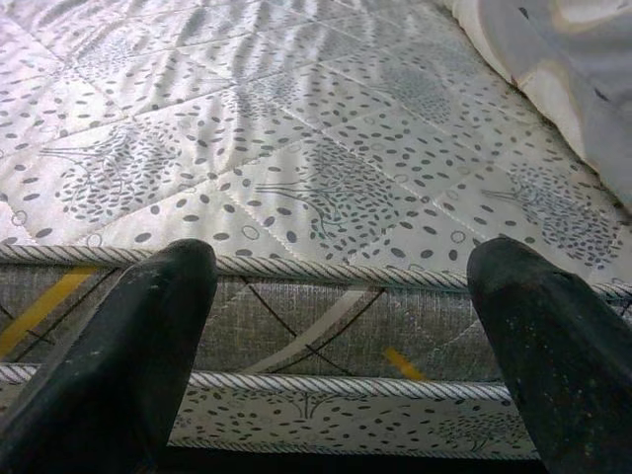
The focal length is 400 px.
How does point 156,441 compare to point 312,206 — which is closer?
point 156,441

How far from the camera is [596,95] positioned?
28.9cm

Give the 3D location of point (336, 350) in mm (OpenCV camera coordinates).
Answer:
(10, 62, 223)

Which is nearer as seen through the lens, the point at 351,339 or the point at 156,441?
the point at 156,441

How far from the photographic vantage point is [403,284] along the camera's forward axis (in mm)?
216

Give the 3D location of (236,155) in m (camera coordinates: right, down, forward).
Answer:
(-0.056, -0.057, 0.278)

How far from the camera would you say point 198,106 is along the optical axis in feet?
1.05

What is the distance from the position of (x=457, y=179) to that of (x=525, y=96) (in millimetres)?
195

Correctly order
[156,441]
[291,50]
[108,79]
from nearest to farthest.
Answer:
1. [156,441]
2. [108,79]
3. [291,50]

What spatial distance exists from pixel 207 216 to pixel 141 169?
0.06 metres

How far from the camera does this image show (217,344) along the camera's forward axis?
0.22m

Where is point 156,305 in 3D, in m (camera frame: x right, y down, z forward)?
(-0.027, 0.011, 0.068)

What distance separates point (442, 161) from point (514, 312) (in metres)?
0.24

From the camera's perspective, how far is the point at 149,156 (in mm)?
269

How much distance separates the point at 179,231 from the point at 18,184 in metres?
0.11

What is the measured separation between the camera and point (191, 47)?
0.40m

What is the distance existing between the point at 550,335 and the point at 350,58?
0.41m

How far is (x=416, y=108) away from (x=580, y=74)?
0.12 meters

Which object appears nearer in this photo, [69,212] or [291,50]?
[69,212]

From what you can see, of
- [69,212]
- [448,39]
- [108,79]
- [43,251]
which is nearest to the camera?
[43,251]

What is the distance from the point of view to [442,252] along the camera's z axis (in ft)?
0.76

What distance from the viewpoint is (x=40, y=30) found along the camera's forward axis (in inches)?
15.94

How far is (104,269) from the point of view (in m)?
0.21
